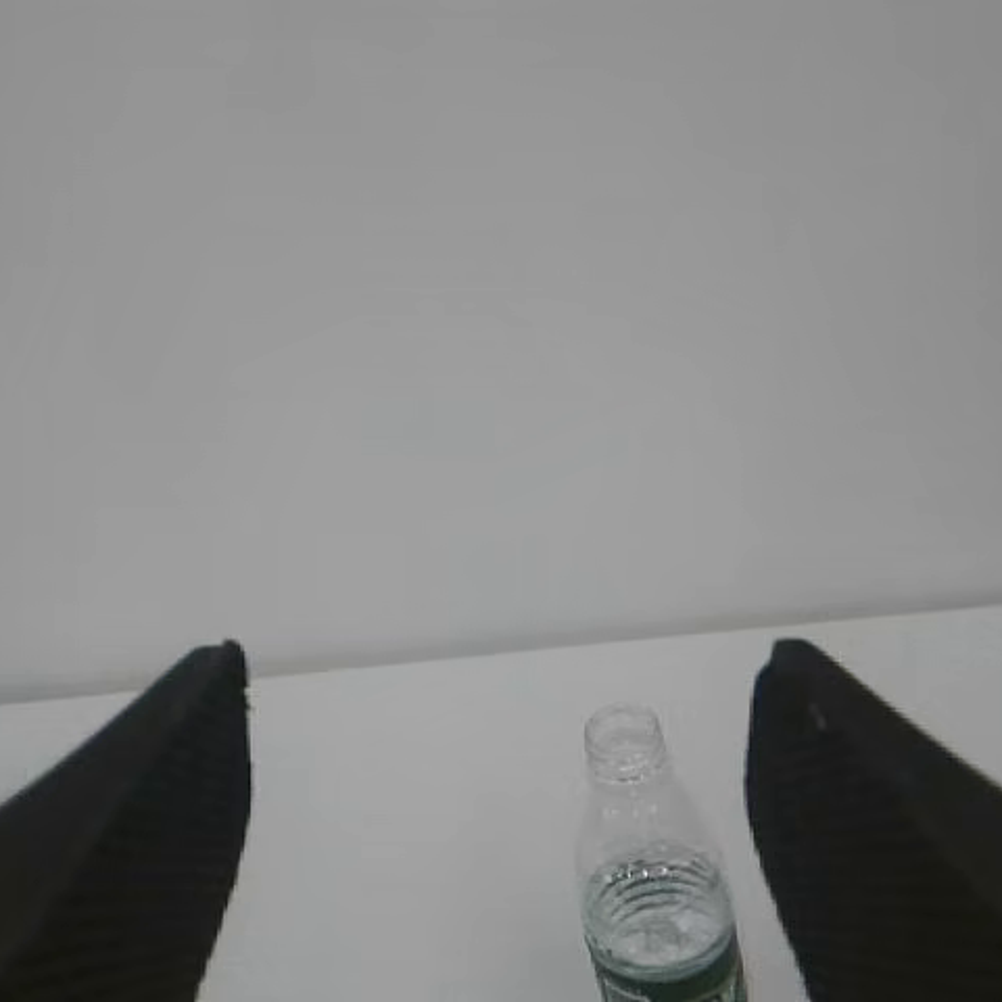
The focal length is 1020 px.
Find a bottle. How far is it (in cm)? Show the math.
Position in the image: (658, 923)
Edge pixels: (578, 869), (714, 847)
Size in pixels = √((714 − 578)² + (869 − 847)²) = 138 px
Actual size ≈ 5.4 cm
Depth = focal length × actual size / size in pixels = 1020 × 5.4 / 138 = 39.9 cm
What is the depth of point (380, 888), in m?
0.565
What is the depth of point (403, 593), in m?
0.733
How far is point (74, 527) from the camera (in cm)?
71.9
